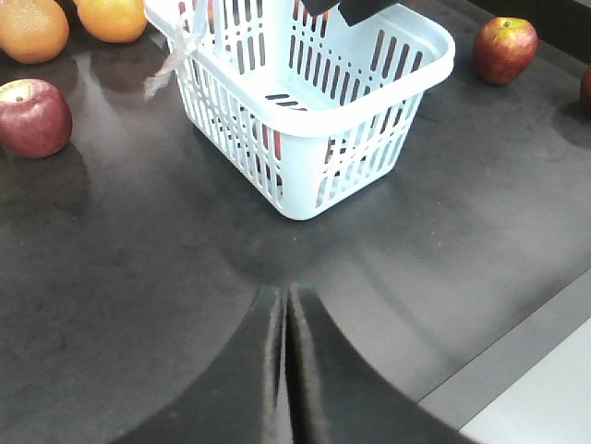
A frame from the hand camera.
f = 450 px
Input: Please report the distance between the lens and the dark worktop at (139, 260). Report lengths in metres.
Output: ~0.421 m
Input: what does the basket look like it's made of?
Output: plastic, by the look of it
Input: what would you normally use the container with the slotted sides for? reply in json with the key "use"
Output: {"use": "holding and carrying things"}
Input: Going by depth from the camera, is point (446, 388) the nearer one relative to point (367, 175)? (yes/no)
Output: yes
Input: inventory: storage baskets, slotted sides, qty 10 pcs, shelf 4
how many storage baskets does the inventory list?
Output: it lists 10 pcs.
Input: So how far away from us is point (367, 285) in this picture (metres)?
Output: ~0.409 m
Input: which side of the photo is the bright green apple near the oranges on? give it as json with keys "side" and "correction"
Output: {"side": "left", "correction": "the apple near the oranges is dark red, not bright green"}
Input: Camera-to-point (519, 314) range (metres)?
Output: ~0.392 m
